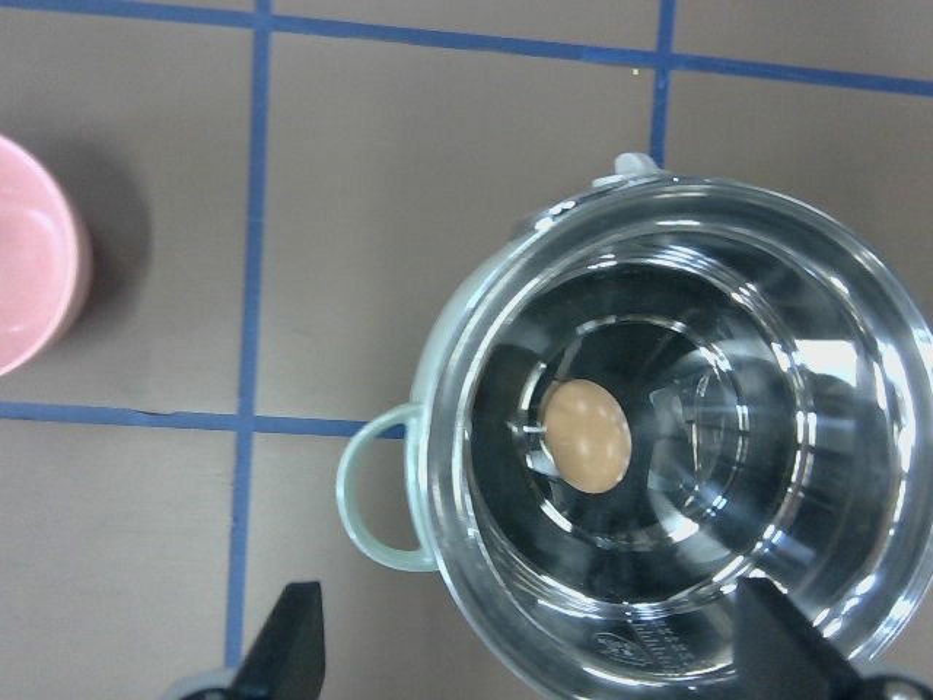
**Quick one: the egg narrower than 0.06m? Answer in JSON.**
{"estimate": true}

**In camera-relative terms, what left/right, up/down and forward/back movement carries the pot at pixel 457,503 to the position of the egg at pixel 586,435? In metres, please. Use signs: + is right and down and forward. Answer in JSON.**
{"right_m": 0.06, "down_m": -0.02, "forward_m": 0.06}

